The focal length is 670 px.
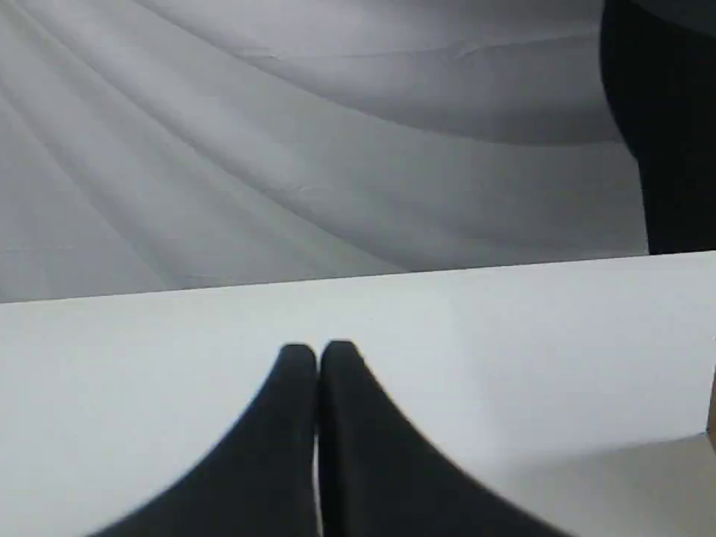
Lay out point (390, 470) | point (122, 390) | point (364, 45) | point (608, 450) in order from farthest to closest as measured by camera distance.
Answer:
point (364, 45)
point (122, 390)
point (608, 450)
point (390, 470)

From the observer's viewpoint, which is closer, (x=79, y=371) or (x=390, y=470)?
(x=390, y=470)

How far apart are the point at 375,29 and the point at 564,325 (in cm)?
59.7

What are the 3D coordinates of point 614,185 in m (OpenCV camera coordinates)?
(0.407, -0.134, 1.106)

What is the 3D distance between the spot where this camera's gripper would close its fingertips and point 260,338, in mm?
498

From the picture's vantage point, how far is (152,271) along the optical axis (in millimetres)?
1140

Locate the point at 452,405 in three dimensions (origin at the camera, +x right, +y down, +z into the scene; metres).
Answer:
(0.068, 0.099, 0.503)

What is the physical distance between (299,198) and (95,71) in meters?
0.38

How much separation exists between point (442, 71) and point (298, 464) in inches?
39.92

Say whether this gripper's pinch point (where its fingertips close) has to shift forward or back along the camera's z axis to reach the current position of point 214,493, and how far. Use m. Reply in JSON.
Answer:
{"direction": "back", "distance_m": 0.053}

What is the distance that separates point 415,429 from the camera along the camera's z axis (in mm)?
86

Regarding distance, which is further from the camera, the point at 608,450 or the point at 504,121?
the point at 504,121

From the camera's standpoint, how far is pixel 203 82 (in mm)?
1022

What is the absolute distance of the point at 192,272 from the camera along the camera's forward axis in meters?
1.14

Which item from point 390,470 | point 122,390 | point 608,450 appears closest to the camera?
point 390,470

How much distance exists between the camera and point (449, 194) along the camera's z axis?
1.10 metres

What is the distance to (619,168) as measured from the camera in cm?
109.6

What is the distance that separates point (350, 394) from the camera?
3.83 inches

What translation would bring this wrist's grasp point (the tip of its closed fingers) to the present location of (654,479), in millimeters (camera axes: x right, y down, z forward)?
(181, 101, 298)

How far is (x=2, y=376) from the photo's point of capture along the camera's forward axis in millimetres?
577

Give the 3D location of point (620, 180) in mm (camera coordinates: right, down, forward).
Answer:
(417, -141, 1104)

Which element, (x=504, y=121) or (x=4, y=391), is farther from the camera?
(x=504, y=121)

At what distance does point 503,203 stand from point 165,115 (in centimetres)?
56.1

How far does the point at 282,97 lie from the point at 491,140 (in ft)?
1.11

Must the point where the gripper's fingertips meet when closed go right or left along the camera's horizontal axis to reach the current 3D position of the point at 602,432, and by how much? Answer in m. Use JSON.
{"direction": "right", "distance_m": 0.166}

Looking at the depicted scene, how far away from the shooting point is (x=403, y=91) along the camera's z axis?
3.403ft
